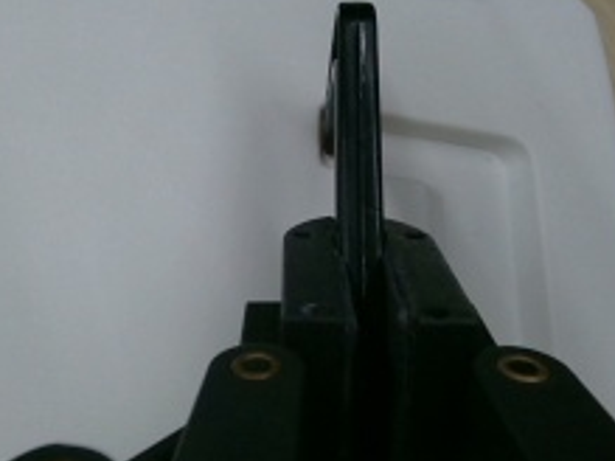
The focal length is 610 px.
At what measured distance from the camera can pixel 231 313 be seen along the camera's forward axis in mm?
118

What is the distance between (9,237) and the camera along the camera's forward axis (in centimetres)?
10.7

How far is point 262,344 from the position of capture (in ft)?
0.242

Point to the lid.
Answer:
(122,206)

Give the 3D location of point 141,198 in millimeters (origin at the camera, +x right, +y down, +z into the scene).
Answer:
(-33, -7, 122)

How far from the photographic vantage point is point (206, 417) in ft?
0.200

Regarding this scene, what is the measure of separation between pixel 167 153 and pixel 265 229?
0.087 feet

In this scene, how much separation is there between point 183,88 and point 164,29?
0.016 meters

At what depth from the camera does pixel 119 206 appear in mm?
120

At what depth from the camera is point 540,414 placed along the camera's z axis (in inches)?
2.44

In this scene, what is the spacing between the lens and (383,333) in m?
0.086

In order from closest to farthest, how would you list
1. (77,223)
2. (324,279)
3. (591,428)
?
(591,428)
(324,279)
(77,223)

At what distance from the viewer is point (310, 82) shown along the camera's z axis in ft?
0.483

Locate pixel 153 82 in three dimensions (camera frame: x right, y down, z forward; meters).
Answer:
(-0.034, -0.033, 0.134)

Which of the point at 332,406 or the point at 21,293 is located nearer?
the point at 332,406

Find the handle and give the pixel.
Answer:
(358, 96)

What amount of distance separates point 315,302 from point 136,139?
6.8cm
